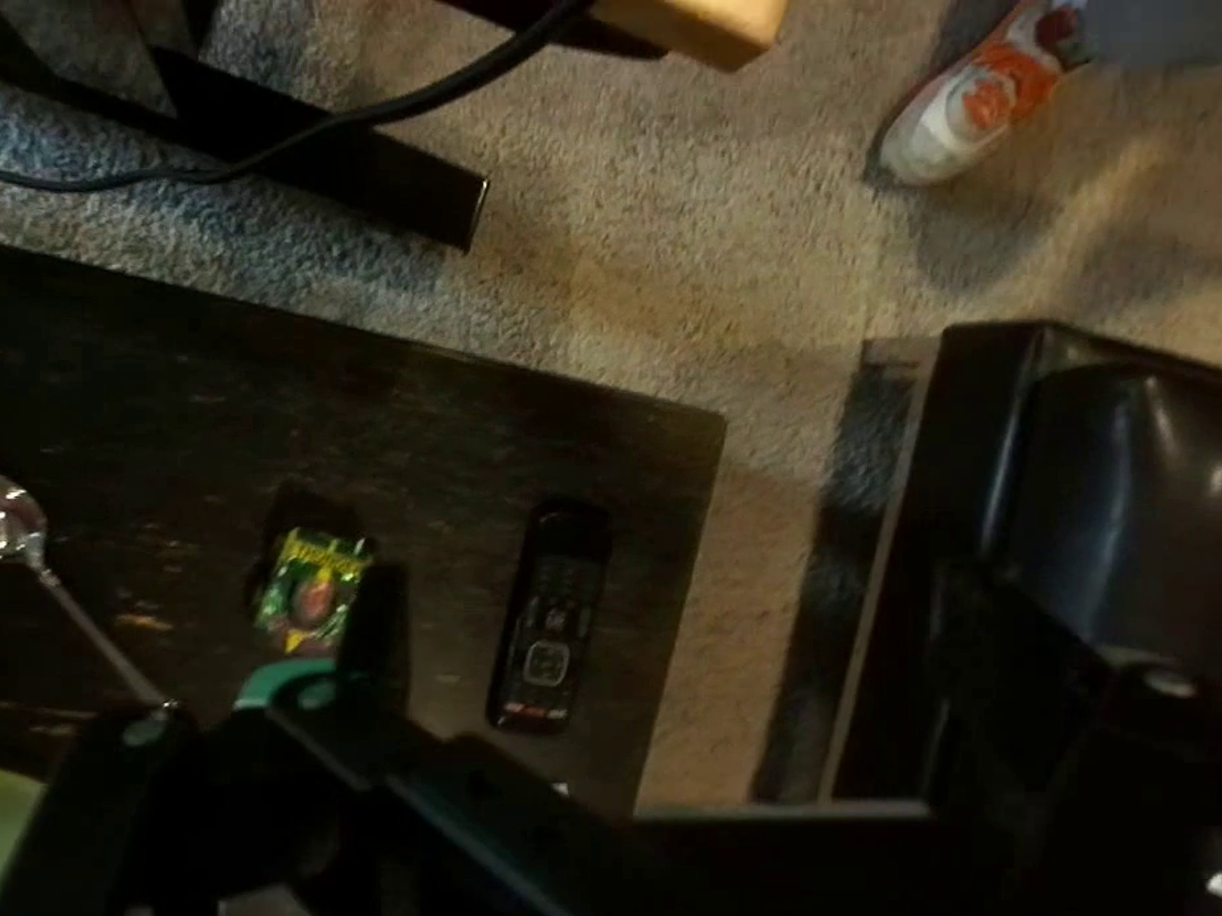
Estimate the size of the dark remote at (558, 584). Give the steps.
Real span ≈ 15.7 cm
Edge pixels: (524, 731), (578, 503)
Span in the image = sqrt((578 - 524)^2 + (731 - 503)^2) = 234 px
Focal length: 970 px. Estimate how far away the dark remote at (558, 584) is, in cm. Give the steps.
Distance from the camera = focal length * real span / span in the image = 970 * 15.7 / 234 = 65.1 cm
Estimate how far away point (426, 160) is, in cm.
90.4
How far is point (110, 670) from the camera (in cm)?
60.1
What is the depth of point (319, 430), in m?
0.611
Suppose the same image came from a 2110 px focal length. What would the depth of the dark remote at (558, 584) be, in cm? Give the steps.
Distance from the camera = focal length * real span / span in the image = 2110 * 15.7 / 234 = 141.6 cm
